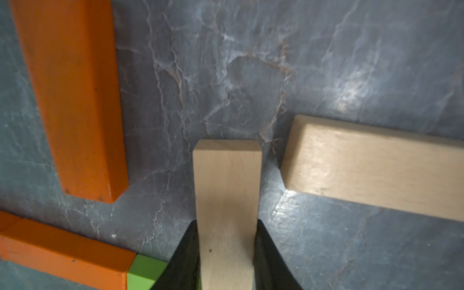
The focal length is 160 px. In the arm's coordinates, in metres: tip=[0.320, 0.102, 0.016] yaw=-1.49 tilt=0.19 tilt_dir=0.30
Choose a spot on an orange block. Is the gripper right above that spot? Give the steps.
Orange block: at (65, 30)
Spot straight below the gripper: (229, 232)
Gap right in the picture ~ -0.066 m
Gap up in the picture ~ 0.096 m
Picture right, in the arm's axes = (cos(yaw), sin(yaw)) = (cos(-1.49), sin(-1.49)) = (0.081, -0.997)
Picture up, in the arm's axes = (-sin(yaw), cos(yaw)) = (0.997, 0.081)
Move = gap right * picture right + gap up * picture up = -0.066 * (0.081, -0.997) + 0.096 * (0.997, 0.081) = (0.090, 0.074) m
New position = tip + move = (0.320, 0.102) + (0.090, 0.074) = (0.410, 0.176) m
Length of the move = sqrt(0.090**2 + 0.074**2) = 0.117 m
Lined up (within 0.02 m)? 0.117 >= 0.02, so no
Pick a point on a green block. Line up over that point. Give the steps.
Green block: at (147, 268)
Spot straight below the gripper: (229, 232)
Gap right in the picture ~ -0.057 m
Gap up in the picture ~ -0.037 m
Picture right, in the arm's axes = (cos(yaw), sin(yaw)) = (cos(-1.49), sin(-1.49)) = (0.081, -0.997)
Picture up, in the arm's axes = (-sin(yaw), cos(yaw)) = (0.997, 0.081)
Move = gap right * picture right + gap up * picture up = -0.057 * (0.081, -0.997) + (-0.037) * (0.997, 0.081) = (-0.042, 0.054) m
New position = tip + move = (0.320, 0.102) + (-0.042, 0.054) = (0.278, 0.156) m
Length of the move = sqrt((-0.042)**2 + 0.054**2) = 0.068 m
Lined up already (within 0.02 m)? 0.068 >= 0.02, so no
